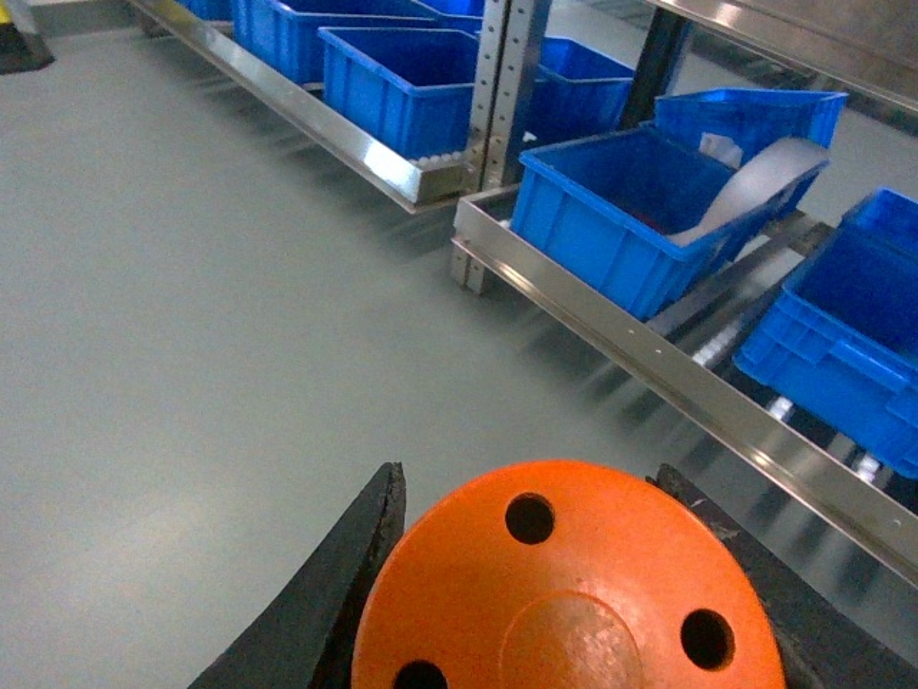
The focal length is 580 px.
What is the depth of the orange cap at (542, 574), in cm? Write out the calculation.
Real span: about 4.3 cm
Edge pixels: (379, 574), (745, 574)
Span in the image = 745 - 379 = 366 px
Distance from the camera = focal length * real span / span in the image = 580 * 4.3 / 366 = 6.8 cm
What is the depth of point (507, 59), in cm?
110.7
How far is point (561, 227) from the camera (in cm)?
106.0
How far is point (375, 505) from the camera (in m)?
0.087
